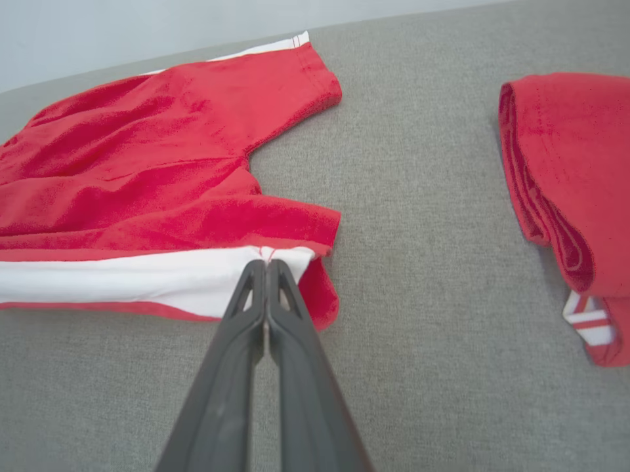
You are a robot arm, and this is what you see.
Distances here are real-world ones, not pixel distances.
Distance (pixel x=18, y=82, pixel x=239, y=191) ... 752 millimetres
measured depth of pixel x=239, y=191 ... 205 millimetres
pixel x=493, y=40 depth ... 295 millimetres
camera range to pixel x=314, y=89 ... 256 millimetres
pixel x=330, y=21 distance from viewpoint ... 500 millimetres
